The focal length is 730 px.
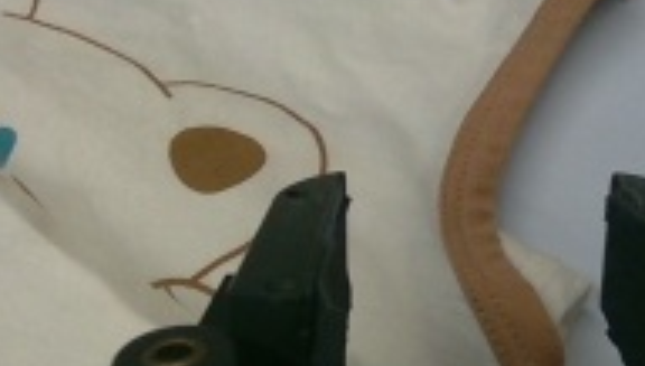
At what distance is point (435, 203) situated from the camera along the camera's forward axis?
0.518 ft

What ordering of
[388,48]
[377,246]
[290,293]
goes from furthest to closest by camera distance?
[388,48] > [377,246] > [290,293]

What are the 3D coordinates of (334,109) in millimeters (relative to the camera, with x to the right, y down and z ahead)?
(4, -18, 184)

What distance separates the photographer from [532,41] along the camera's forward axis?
170 mm

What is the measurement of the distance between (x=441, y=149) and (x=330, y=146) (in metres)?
0.026

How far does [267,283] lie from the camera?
2.90 inches

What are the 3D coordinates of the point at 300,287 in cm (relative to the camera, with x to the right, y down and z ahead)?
(-0.2, 1.0, 7.2)

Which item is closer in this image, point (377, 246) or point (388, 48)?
point (377, 246)

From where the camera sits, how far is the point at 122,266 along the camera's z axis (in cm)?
15.9

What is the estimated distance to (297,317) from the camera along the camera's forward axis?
0.230 ft

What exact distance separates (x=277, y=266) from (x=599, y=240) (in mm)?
98

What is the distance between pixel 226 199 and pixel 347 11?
2.90 inches

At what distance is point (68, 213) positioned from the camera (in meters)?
0.166

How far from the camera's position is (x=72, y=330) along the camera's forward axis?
15.8 centimetres

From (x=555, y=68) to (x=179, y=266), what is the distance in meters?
0.103

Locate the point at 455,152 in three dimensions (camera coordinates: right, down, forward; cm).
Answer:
(2.9, -0.7, 15.7)

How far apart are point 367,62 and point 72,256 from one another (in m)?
0.085

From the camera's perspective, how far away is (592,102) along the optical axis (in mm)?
172

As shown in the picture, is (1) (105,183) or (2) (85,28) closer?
(1) (105,183)

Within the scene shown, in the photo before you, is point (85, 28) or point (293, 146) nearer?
point (293, 146)

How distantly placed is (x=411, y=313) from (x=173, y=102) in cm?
8.1

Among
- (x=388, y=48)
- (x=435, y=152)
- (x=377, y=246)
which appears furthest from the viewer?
(x=388, y=48)

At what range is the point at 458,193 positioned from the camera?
0.150 m
